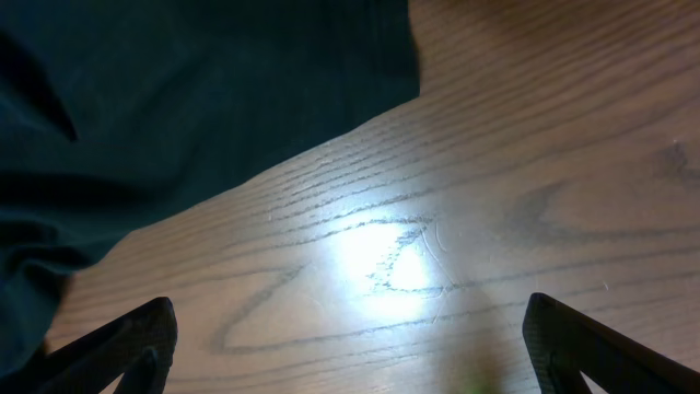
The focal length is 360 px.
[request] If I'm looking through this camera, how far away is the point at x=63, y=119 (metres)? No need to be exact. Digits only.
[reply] 0.21
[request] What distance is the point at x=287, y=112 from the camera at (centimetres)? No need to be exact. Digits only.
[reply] 20
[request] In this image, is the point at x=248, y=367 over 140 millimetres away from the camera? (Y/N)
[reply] Y
